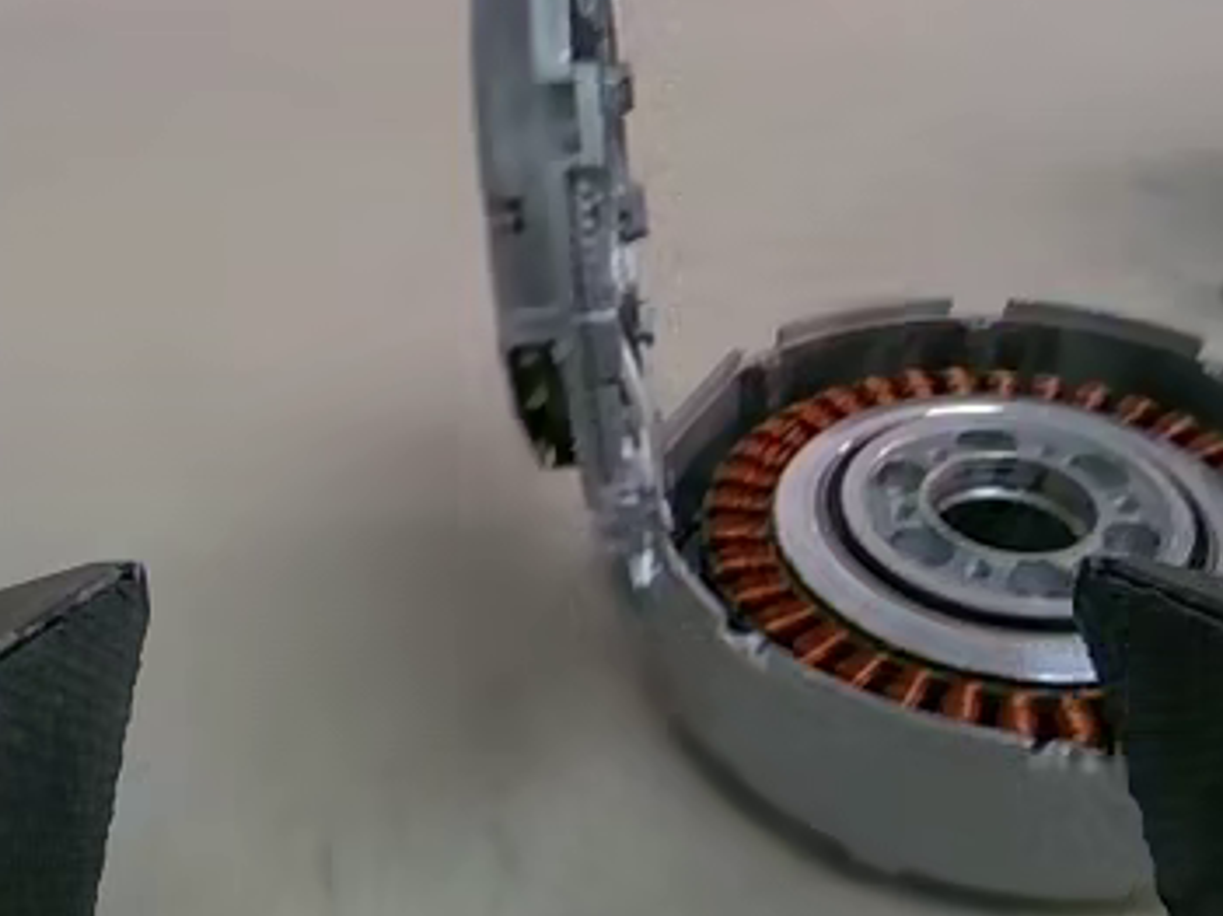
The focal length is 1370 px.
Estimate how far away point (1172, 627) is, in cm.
8.6
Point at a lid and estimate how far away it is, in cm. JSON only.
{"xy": [564, 197], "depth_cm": 10.8}
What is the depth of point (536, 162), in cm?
10.9
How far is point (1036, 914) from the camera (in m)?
0.133
